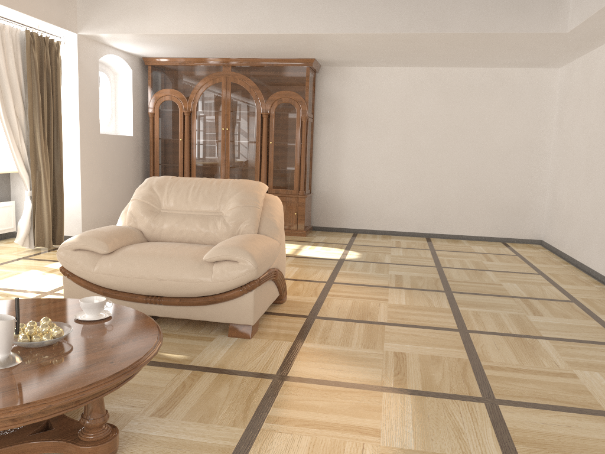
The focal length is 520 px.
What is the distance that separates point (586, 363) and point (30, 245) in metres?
5.12

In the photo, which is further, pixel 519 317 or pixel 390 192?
pixel 390 192

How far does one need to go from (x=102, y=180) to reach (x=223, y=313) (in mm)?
3937

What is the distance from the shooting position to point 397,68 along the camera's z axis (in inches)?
279

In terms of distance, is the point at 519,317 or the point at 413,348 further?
the point at 519,317

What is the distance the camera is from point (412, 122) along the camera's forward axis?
23.4ft

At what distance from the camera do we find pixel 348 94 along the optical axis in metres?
7.24

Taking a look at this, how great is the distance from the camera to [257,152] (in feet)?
23.0

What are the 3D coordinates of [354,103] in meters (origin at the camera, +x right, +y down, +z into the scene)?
(0.71, -1.71, 7.25)

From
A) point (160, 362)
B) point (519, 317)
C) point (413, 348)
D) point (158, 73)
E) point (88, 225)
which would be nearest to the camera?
point (160, 362)

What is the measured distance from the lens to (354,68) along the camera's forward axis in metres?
7.18

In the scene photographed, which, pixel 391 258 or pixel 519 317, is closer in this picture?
pixel 519 317

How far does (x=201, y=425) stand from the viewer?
213 cm

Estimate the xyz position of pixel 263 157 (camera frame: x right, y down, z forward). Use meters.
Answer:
(-0.51, -0.92, 6.96)

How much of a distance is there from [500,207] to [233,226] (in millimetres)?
4726

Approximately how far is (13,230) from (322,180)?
396cm

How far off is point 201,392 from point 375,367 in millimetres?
926

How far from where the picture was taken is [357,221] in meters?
7.46

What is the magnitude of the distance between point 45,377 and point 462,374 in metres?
1.99

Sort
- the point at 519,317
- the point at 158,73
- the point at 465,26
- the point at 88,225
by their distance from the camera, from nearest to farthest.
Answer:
the point at 519,317
the point at 465,26
the point at 88,225
the point at 158,73

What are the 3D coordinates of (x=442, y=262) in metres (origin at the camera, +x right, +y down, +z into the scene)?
(1.51, 0.38, 5.63)

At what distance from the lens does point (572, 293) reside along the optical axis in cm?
448

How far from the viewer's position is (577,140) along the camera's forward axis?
5903 mm
